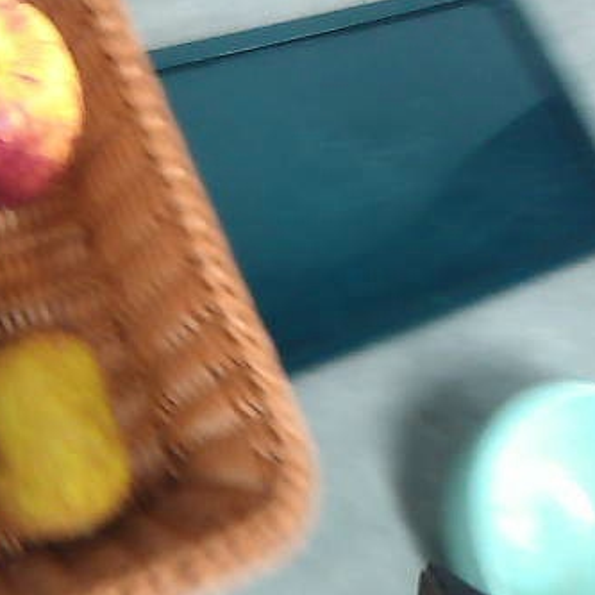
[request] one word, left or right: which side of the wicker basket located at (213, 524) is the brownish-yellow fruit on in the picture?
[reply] left
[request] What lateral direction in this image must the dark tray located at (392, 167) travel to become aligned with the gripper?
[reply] left
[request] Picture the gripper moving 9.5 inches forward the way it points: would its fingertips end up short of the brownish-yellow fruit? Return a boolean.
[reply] false
